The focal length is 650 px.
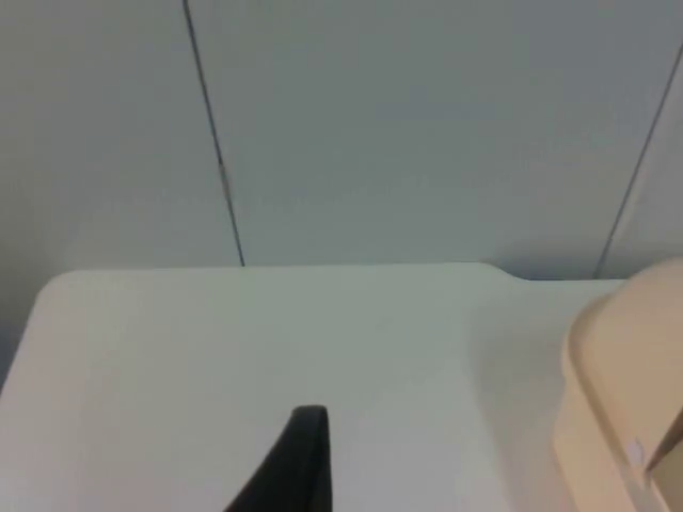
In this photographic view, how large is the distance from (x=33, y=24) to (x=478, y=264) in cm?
48.6

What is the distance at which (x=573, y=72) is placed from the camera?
55.5cm

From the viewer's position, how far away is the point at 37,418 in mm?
600

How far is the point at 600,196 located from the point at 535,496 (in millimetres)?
303

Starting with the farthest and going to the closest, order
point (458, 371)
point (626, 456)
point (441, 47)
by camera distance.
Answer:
point (458, 371) → point (441, 47) → point (626, 456)

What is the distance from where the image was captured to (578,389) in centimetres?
46.8

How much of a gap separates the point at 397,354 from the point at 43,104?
1.290 ft

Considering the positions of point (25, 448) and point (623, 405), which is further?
point (25, 448)

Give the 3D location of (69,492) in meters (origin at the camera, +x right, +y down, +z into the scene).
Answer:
(-0.229, 0.187, 0.549)

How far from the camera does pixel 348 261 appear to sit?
0.73m

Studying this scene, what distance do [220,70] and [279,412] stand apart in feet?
1.00

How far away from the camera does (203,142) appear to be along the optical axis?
0.60 metres

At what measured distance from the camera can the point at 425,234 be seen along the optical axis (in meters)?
0.70

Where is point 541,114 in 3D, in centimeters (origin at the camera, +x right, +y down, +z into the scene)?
(17.5, -13.6, 58.7)

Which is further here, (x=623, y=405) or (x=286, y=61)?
(x=286, y=61)

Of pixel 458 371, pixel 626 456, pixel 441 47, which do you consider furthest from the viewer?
pixel 458 371

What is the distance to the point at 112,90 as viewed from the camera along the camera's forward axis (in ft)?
1.83

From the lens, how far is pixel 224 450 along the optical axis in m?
0.57

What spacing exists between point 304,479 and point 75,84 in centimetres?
54.7

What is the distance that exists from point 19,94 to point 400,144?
13.11 inches

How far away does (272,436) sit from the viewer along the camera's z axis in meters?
0.58

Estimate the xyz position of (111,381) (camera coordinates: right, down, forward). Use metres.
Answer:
(-0.223, 0.108, 0.627)

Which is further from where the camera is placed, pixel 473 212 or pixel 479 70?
pixel 473 212
